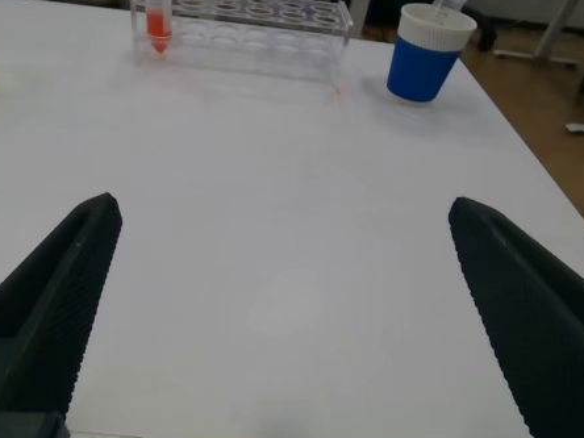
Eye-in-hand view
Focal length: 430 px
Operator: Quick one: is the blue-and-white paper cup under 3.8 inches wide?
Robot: yes
